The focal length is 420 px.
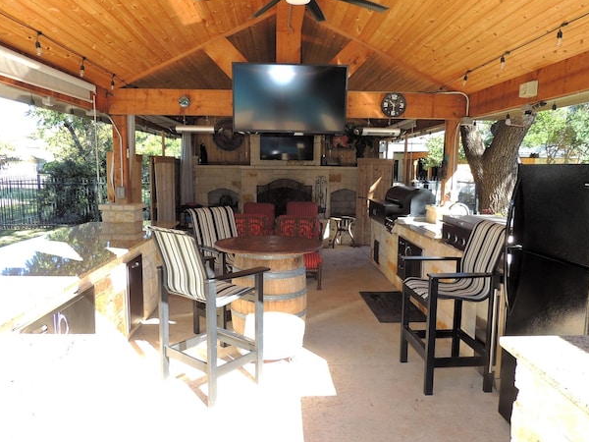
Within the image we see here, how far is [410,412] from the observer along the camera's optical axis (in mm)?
2598

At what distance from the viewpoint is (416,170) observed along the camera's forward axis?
1376 cm

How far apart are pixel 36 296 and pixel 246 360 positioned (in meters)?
1.34

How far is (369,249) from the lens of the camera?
7.92 m

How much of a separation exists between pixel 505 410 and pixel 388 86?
4986mm

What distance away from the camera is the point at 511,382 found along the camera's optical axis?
95.6 inches

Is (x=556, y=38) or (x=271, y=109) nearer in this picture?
(x=556, y=38)

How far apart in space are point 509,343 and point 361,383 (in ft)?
5.94

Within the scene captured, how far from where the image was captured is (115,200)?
4.63m

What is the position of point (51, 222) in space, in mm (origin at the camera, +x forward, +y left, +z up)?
(9662, 5529, -34)

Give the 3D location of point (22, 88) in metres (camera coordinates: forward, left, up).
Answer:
(3.27, 2.10, 1.02)

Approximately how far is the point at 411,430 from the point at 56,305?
6.76ft

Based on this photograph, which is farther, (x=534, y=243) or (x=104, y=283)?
(x=104, y=283)

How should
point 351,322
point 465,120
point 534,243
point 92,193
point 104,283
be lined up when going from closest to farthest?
point 534,243 < point 104,283 < point 351,322 < point 465,120 < point 92,193

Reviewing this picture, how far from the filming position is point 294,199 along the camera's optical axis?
31.5 feet

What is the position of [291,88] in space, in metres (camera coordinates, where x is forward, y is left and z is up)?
(4.26, 0.03, 1.32)

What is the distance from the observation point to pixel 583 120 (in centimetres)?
1274

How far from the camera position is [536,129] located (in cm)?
1323

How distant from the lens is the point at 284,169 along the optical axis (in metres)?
9.44

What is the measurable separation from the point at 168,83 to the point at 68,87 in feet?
8.35

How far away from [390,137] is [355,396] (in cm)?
669

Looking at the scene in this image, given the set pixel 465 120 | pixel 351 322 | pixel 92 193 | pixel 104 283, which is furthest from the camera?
pixel 92 193

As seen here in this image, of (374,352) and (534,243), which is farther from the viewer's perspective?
(374,352)
